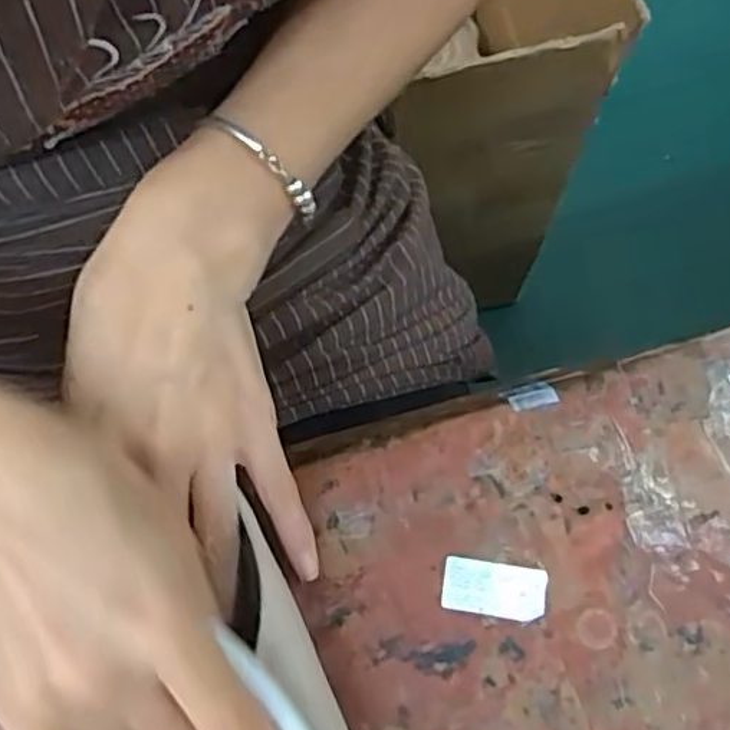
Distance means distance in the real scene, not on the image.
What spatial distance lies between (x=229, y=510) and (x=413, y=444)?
8.7 cm

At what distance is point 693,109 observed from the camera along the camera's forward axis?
1465mm

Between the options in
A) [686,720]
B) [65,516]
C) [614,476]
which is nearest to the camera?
[65,516]

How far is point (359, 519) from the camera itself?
33.0 cm

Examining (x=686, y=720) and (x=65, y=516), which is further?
(x=686, y=720)

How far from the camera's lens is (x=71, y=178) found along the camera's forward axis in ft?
1.07

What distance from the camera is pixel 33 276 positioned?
343 mm

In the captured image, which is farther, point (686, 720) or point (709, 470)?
point (709, 470)

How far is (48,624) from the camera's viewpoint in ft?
0.73

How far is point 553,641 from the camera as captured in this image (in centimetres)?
31.3

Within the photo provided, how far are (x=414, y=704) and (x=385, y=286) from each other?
0.22 meters

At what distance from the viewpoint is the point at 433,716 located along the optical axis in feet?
1.00

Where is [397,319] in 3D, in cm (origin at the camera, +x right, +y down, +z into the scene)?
(1.8, -2.5, 44.8)

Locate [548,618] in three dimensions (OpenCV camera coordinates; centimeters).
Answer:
(7.2, 10.0, 31.6)

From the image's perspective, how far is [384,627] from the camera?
0.32m

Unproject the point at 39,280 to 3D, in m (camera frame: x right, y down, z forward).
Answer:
(-0.139, -0.036, 0.344)

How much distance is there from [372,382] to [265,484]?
0.472 ft

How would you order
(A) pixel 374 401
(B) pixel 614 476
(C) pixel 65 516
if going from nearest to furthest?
(C) pixel 65 516 → (B) pixel 614 476 → (A) pixel 374 401

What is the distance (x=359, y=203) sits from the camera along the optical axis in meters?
0.43

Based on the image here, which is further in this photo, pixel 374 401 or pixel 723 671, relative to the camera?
pixel 374 401

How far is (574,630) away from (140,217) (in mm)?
227

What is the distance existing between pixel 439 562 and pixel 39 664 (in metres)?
0.16

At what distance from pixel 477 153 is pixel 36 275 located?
499 mm
